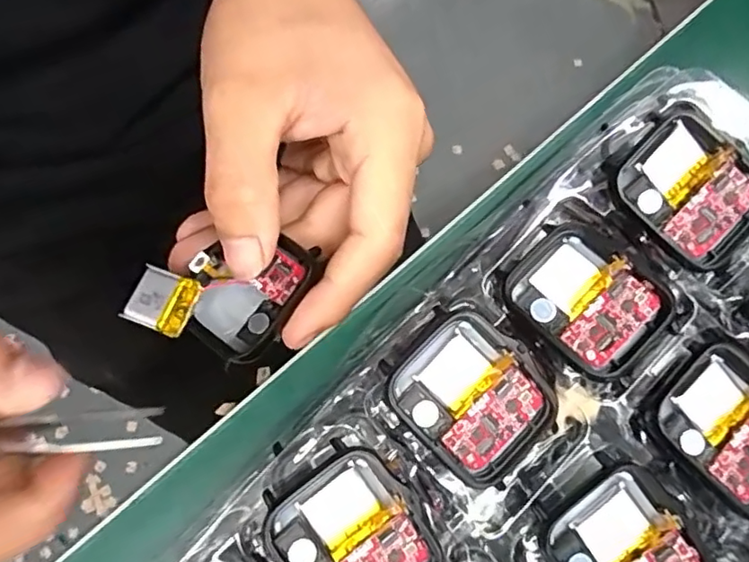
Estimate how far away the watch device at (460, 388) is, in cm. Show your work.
Edge pixels: (421, 343), (527, 449)
True size ≈ 4.3 cm
Size in pixels = √((527 − 421)² + (449 − 343)²) = 150 px
Focal length ≈ 580 px
Distance from the camera = focal length × true size ÷ size in pixels = 580 × 4.3 ÷ 150 = 16.6 cm
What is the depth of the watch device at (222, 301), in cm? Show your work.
Edge pixels: (146, 265), (284, 326)
True size ≈ 5.1 cm
Size in pixels = √((284 − 146)² + (326 − 265)²) = 151 px
Distance from the camera = focal length × true size ÷ size in pixels = 580 × 5.1 ÷ 151 = 19.6 cm
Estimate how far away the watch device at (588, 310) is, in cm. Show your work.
Edge pixels: (535, 245), (646, 347)
True size ≈ 4.5 cm
Size in pixels = √((646 − 535)² + (347 − 245)²) = 151 px
Distance from the camera = focal length × true size ÷ size in pixels = 580 × 4.5 ÷ 151 = 17.3 cm
